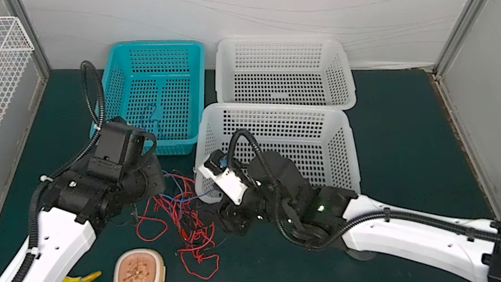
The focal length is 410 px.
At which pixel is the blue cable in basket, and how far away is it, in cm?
(164, 114), 113.4 cm
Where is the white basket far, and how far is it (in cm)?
(309, 72), 123.3 cm
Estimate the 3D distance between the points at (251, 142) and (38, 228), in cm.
28.3
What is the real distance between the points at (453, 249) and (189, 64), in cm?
86.6
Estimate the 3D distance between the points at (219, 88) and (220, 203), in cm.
42.9
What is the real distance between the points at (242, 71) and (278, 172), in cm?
67.3
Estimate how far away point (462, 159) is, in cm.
106.5
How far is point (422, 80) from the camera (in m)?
1.25
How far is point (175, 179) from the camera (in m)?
0.85
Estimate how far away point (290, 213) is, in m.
0.61
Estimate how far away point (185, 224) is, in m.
0.90
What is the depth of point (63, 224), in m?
0.49
